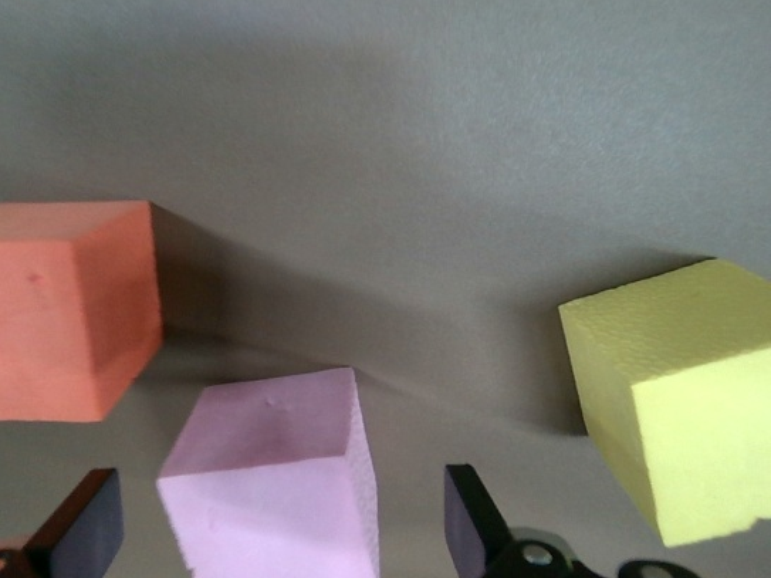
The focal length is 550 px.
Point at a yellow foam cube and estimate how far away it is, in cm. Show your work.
Location: (672, 348)
Opposite edges: (660, 276), (720, 536)
Span in pixels = √((720 - 660)² + (536 - 276)²) = 267 px
Actual span ≈ 8.4 cm
Distance from the camera = focal length × actual span / span in pixels = 550 × 8.4 / 267 = 17.3 cm
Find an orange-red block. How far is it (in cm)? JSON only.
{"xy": [22, 306], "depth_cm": 15.7}
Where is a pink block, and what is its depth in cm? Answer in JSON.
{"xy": [267, 484], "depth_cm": 16.6}
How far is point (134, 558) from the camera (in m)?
0.262
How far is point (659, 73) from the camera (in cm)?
17.9
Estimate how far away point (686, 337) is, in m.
0.163
